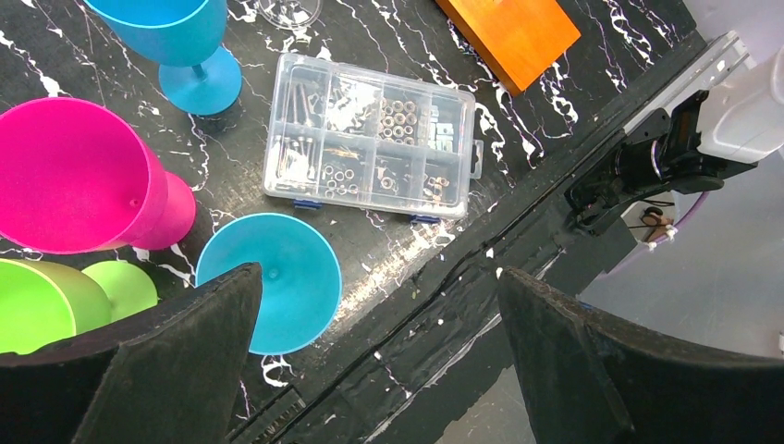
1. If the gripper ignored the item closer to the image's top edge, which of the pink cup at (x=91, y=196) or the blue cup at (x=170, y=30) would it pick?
The pink cup
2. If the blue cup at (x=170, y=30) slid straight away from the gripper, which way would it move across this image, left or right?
Left
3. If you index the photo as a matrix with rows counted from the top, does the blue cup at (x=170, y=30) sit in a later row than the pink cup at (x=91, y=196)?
No
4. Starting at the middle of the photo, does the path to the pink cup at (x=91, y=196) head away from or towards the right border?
Away from
